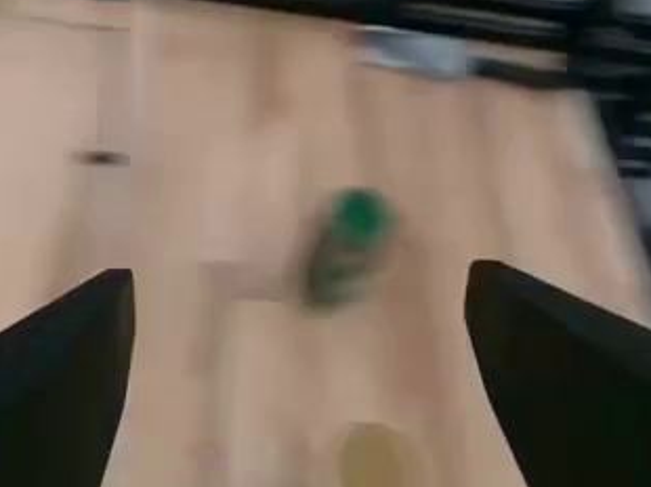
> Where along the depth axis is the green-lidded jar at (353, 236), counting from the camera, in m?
Approximately 0.455 metres.
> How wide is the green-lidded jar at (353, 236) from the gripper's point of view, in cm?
It's about 4.4 centimetres across.
